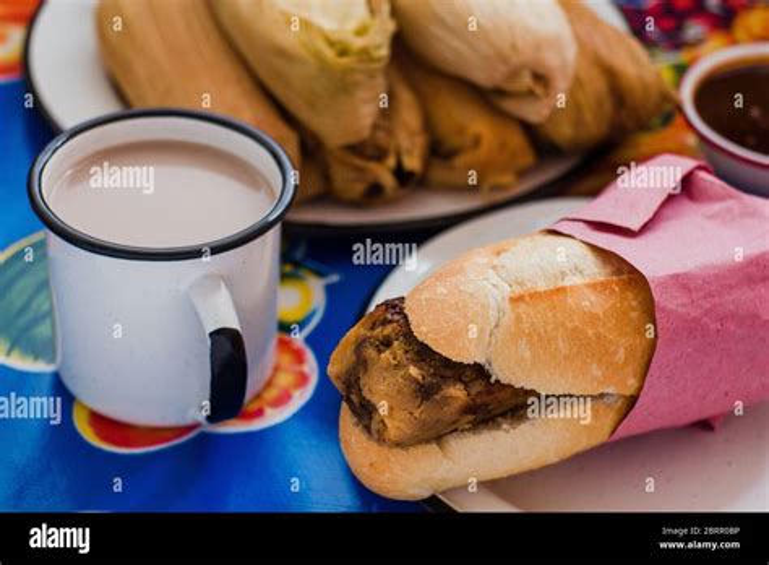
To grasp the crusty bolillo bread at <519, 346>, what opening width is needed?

72 mm.

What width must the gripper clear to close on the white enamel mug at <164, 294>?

73 mm.

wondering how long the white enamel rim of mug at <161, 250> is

83 mm.

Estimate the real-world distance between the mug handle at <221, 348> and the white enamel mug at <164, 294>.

26 mm.

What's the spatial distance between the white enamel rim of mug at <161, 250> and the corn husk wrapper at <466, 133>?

178 mm.

